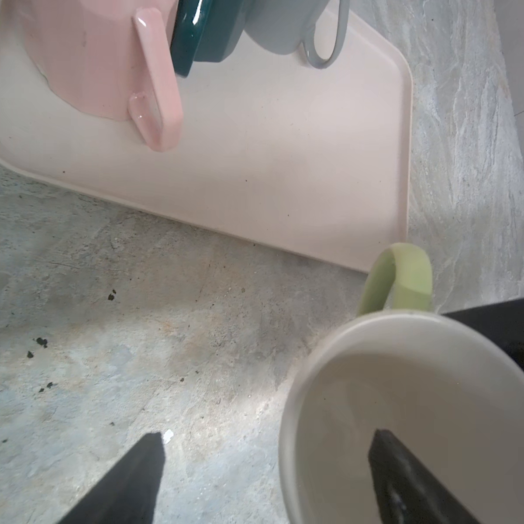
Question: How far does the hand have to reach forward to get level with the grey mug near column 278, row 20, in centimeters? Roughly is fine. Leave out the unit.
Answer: 26

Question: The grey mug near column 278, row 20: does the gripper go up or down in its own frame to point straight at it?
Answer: up

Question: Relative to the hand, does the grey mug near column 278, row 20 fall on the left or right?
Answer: right

